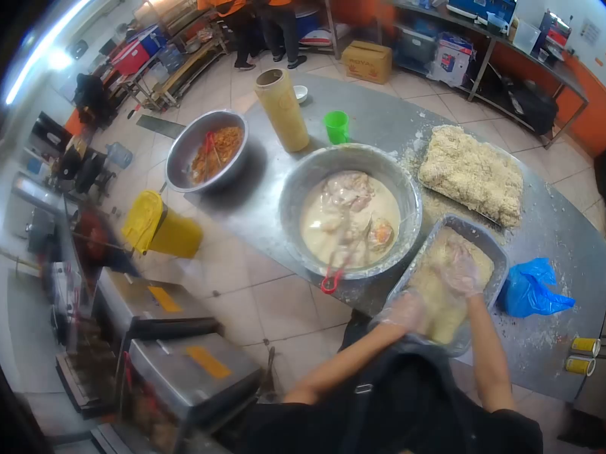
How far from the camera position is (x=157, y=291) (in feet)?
3.81

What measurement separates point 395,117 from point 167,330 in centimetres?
139.5

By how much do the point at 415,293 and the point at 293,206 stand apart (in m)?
0.41

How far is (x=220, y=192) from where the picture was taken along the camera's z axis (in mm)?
849

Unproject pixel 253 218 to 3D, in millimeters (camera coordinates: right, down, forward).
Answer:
(-175, -30, 802)

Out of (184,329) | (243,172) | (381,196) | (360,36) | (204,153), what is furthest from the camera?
(360,36)

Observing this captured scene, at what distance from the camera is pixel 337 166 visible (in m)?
0.70

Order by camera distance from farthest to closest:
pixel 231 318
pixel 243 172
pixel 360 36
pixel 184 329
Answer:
pixel 360 36 → pixel 231 318 → pixel 184 329 → pixel 243 172

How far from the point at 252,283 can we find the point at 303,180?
110.7cm

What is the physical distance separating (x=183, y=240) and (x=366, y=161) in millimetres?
1617

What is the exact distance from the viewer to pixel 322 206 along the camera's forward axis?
0.69m

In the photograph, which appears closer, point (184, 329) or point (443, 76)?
point (184, 329)

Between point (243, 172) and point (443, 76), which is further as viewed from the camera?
point (443, 76)

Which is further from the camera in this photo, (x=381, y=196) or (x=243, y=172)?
(x=243, y=172)

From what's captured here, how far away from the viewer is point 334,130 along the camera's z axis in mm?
702

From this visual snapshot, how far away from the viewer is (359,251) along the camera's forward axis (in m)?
0.62

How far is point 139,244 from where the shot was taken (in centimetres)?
127.7

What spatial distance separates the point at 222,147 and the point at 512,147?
266.0cm

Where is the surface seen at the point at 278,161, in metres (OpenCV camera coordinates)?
(-0.094, -0.239, 0.834)

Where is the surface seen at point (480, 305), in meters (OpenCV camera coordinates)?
(0.384, 0.171, 0.379)

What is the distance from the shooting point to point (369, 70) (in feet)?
5.93

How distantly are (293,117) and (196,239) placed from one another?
56.59 inches

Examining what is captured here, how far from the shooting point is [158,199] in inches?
55.18
